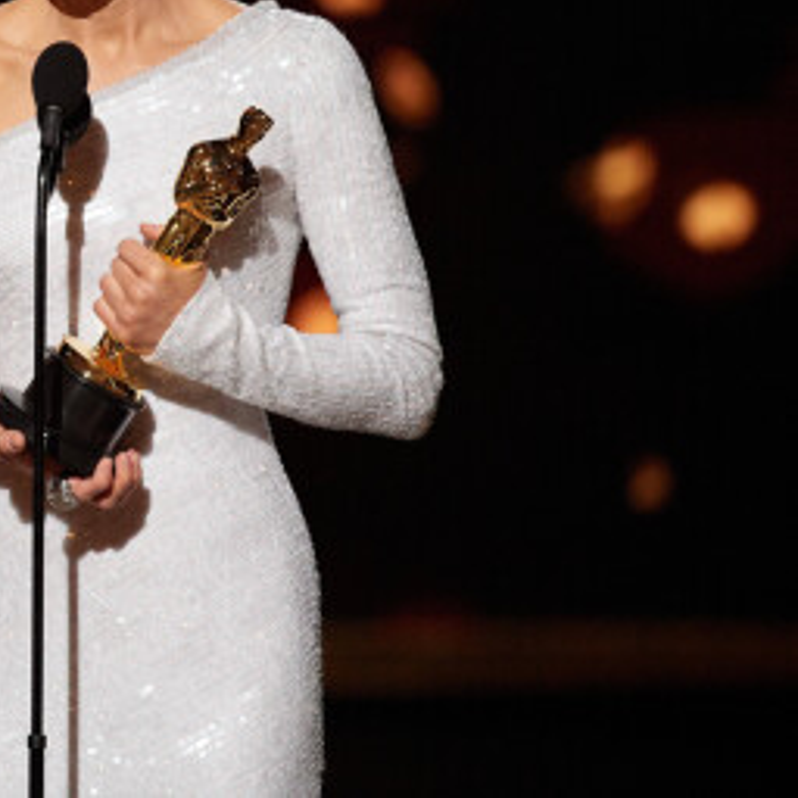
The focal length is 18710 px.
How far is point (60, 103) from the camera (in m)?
14.776
